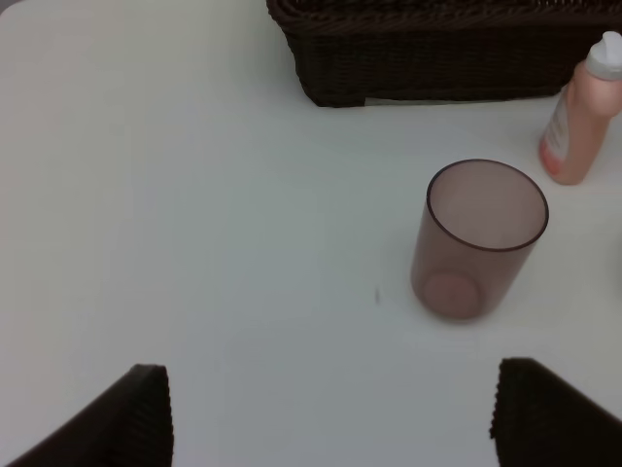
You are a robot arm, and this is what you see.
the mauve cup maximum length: 4.1 inches
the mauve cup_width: 2.5 inches
